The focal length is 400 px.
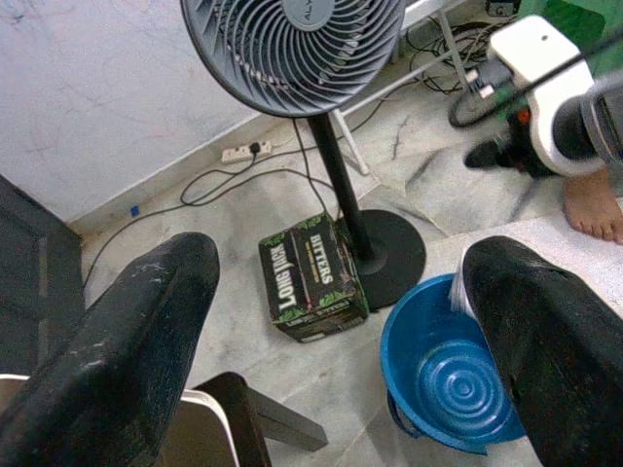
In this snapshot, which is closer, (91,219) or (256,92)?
(256,92)

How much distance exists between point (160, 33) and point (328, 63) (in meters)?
0.799

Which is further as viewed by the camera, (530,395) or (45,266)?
(45,266)

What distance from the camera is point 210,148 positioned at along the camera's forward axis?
51.83 inches

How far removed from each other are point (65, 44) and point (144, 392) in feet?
3.951

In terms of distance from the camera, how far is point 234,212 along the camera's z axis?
3.978 ft

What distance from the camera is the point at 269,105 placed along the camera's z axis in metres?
0.472

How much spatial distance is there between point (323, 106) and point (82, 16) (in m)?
0.836

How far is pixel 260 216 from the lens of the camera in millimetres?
1176

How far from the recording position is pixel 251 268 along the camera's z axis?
108.3 centimetres

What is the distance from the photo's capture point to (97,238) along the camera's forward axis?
4.290ft

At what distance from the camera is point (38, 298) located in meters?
0.992

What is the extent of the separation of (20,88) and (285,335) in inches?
35.99

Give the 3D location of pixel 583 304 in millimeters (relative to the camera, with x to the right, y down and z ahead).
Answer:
(46, 12, 67)

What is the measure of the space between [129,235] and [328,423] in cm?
86.2

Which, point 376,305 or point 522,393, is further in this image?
point 376,305

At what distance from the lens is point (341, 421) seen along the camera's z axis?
0.821m

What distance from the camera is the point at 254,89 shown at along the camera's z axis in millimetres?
462

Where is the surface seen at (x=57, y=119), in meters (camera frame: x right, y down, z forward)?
(-0.704, -0.308, 1.084)

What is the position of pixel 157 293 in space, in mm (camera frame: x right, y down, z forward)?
(-27, 10, 67)

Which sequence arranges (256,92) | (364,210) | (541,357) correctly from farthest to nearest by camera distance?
(364,210)
(256,92)
(541,357)

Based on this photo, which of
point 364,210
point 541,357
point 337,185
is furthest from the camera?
point 364,210

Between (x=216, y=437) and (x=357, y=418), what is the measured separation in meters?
0.540
